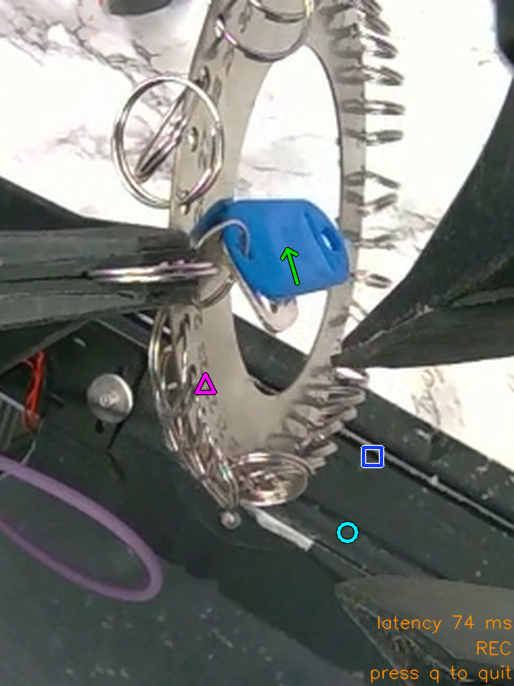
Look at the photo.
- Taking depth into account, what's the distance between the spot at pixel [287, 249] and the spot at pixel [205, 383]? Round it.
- About 3 cm
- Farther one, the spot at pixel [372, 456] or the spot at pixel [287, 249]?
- The spot at pixel [372, 456]
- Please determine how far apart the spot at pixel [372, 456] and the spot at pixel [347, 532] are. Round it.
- About 5 cm
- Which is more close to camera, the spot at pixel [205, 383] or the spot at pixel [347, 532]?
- The spot at pixel [205, 383]
